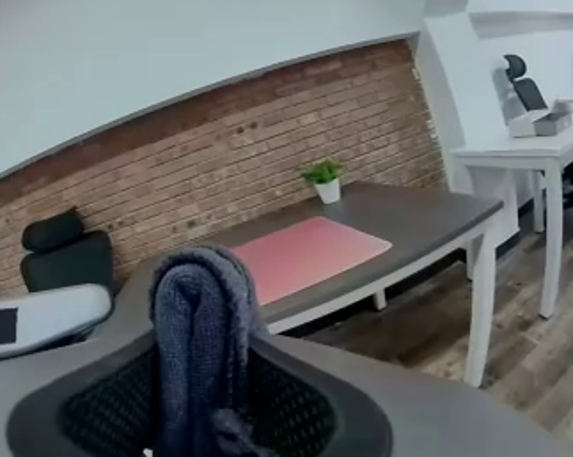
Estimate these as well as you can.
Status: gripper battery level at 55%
Q1. Which is the more distant of the small potted plant at (323, 183) and the spot at pixel (243, 365)?
A1. the small potted plant at (323, 183)

Q2. For the black office chair at (68, 252) and the cloth at (201, 332), which is farther from the camera?
A2. the black office chair

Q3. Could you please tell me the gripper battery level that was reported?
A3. The reported gripper battery level is 55%.

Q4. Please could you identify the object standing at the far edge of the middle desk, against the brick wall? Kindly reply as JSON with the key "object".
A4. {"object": "potted plant"}

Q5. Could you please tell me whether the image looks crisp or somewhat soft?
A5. The image looks somewhat soft, with fine details slightly blurred.

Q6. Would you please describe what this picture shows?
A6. A tilted view of an office-like room shows a dark folded cloth held up close to the camera, with desks, chairs and a brick wall behind it.

